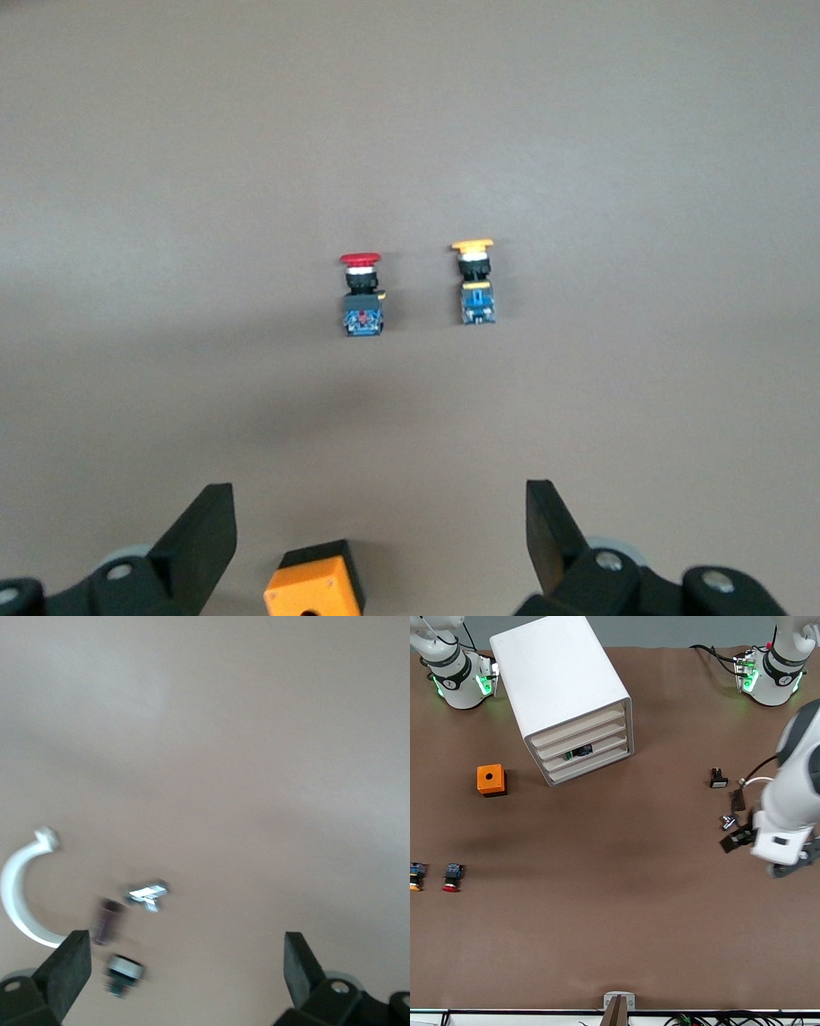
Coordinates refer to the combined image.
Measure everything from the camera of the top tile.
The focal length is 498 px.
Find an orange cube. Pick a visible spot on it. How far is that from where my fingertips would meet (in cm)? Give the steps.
Where the fingertips would meet: pixel (380, 490), depth ≈ 16.4 cm
Orange cube: pixel (315, 588), depth ≈ 46.6 cm
Ahead = object depth - fingertip depth = 46.6 - 16.4 = 30.2 cm
Right of the fingertips ≈ -8.1 cm
Down from the fingertips ≈ 20.4 cm
Total distance = √(ahead² + right² + down²) = √(30.2² + (-8.1)² + 20.4²) = 37.3 cm
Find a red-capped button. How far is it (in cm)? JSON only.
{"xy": [362, 292], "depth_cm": 47.3}
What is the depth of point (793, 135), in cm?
45.6
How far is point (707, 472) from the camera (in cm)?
49.7
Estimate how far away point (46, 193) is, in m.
0.50
